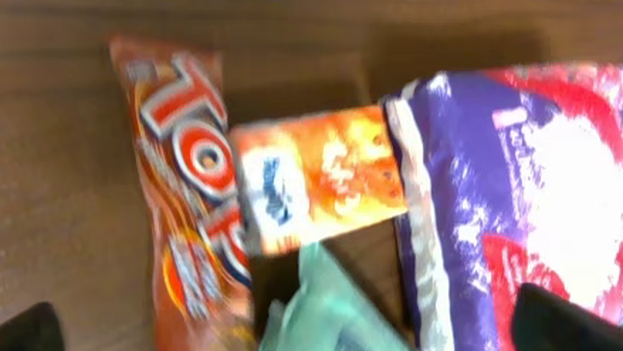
If the snack bar wrapper at x=515, y=141 had been mistakenly moved to exactly where the orange wrapper at x=317, y=168 is, which way would it need to go back in the image, left or right?
Right.
If this photo were printed on clear film and viewed from the front, would the snack bar wrapper at x=515, y=141 be on the left or right of the orange wrapper at x=317, y=168?
Right.
